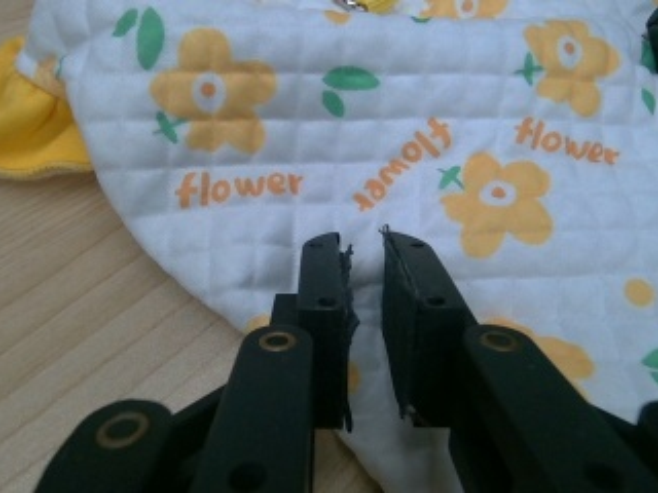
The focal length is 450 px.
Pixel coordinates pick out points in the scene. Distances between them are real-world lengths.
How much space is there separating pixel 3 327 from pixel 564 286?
13.3 centimetres

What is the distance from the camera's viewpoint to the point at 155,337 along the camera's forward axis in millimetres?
110

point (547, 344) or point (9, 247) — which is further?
point (9, 247)

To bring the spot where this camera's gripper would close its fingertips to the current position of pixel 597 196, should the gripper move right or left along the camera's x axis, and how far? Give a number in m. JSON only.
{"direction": "right", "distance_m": 0.054}

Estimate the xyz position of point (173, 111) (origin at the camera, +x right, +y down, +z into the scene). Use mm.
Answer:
(-33, -29, 95)

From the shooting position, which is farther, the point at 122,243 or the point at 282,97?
the point at 122,243

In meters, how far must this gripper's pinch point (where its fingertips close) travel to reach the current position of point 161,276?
0.051

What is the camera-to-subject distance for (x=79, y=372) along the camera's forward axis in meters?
0.106

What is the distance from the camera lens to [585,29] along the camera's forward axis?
0.115 m

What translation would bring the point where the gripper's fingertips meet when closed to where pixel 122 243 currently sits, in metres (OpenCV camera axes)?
(-0.063, -0.008, 0.007)

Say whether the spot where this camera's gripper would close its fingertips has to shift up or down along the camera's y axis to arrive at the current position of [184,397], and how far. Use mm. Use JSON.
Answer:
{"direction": "down", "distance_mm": 28}

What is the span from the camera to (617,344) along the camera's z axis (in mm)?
89

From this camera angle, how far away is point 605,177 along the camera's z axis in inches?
4.12

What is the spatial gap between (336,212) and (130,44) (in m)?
0.057

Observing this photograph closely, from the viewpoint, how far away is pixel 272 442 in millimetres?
51

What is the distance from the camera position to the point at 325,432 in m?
0.091

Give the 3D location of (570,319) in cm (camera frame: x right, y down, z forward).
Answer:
(4.9, 1.5, 9.1)

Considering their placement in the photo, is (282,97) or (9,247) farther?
(9,247)

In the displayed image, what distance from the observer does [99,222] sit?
0.405ft

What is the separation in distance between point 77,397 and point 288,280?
0.059 m

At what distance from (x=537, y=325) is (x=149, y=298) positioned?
92mm

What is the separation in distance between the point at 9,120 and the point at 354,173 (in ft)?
0.272

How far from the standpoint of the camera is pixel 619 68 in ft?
0.382

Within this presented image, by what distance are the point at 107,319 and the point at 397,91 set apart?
9.1 centimetres

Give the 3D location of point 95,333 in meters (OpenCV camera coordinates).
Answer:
(-0.059, 0.022, 0.110)
